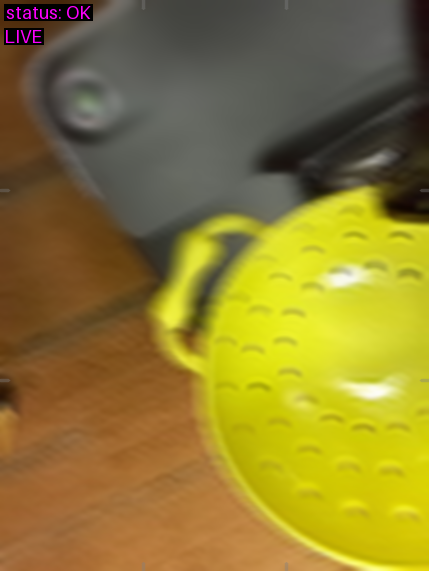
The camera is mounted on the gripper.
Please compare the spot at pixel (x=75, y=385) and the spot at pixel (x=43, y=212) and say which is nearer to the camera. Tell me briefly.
The nearer one is the spot at pixel (x=43, y=212).
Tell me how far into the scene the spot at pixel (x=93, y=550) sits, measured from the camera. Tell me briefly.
Estimated at 52.0 in.
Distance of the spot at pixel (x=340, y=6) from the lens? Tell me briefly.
That's 15.3 in.
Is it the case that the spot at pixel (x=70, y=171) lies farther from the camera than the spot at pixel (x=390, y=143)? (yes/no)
Yes.
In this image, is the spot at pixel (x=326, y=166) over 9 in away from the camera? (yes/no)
Yes.
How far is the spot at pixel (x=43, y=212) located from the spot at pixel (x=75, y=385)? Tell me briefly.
It's about 16.5 in.
